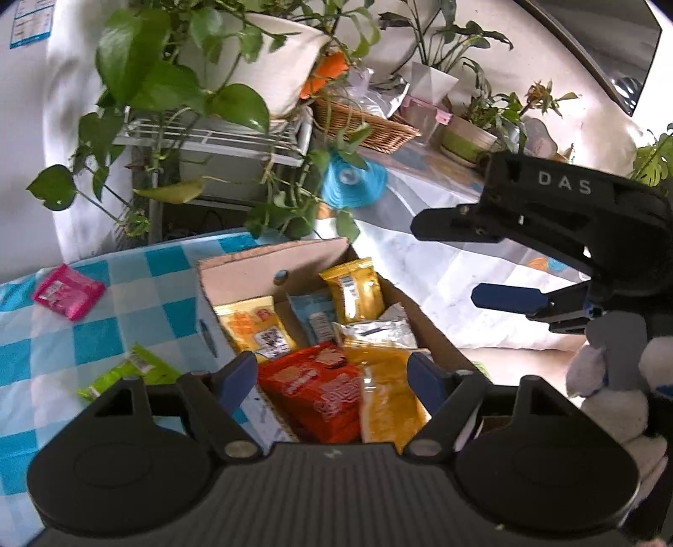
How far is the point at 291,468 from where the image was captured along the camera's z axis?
0.055 meters

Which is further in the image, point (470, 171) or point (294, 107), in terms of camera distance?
point (470, 171)

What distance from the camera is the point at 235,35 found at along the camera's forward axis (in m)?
0.195

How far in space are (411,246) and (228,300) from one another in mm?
362

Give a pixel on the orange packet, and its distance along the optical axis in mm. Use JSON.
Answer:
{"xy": [388, 396], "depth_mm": 201}

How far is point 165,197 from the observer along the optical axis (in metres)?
0.284

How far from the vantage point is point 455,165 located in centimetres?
65.3

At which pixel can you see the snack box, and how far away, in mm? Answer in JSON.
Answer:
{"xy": [261, 269], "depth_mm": 303}

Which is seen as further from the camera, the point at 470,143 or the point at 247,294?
the point at 470,143

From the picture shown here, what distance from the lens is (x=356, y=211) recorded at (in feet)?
1.585

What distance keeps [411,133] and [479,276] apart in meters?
0.340

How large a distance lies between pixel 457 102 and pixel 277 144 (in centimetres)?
56.2

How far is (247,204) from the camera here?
60.5 centimetres

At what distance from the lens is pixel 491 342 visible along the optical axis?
82.2cm

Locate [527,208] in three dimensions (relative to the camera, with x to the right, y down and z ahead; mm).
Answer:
(76, -29, 103)

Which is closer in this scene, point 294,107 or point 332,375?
point 332,375

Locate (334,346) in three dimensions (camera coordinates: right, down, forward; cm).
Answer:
(0.2, 6.0, 29.8)

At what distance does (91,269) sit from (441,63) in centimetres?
75.9

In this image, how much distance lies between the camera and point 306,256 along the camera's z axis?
338 mm
